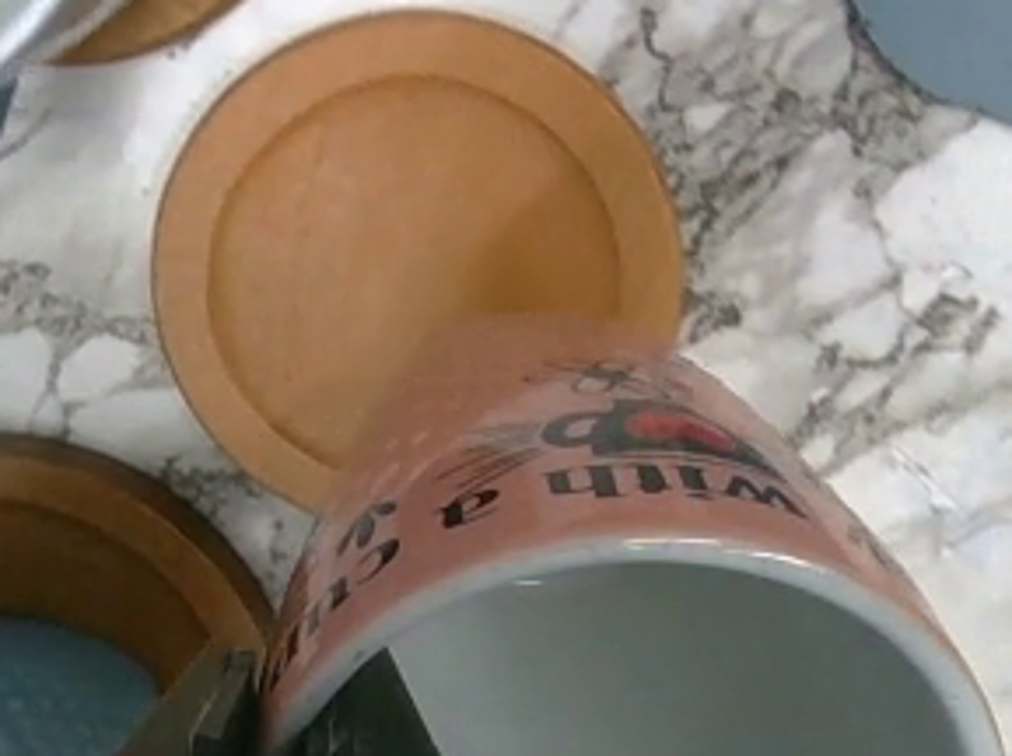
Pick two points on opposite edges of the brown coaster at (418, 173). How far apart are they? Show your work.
Real span ≈ 8.7 cm
Edge pixels: (167, 339), (633, 120)
Span in the image = √((633 − 167)² + (339 − 120)²) = 515 px
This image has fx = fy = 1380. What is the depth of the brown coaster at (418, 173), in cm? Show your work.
Depth = focal length × real span / span in the image = 1380 × 8.7 / 515 = 23.3 cm
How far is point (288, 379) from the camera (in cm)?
24.3
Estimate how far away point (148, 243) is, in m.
0.243
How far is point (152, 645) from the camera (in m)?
0.262
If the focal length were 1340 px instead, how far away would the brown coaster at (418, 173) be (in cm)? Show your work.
Depth = focal length × real span / span in the image = 1340 × 8.7 / 515 = 22.6 cm
